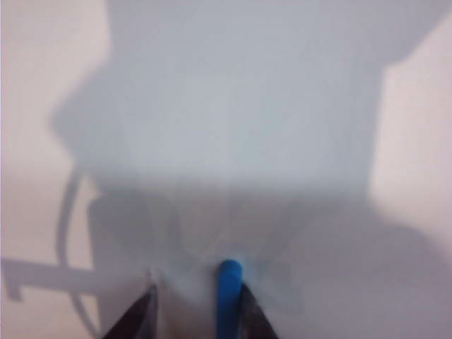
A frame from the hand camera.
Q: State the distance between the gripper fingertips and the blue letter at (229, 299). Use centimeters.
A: 1.3 centimeters
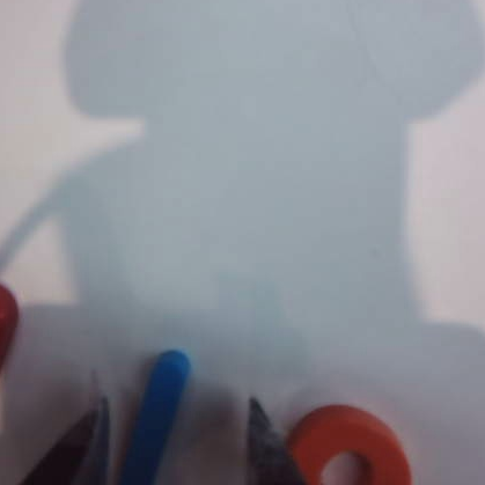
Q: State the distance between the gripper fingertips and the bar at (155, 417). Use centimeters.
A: 1.2 centimeters
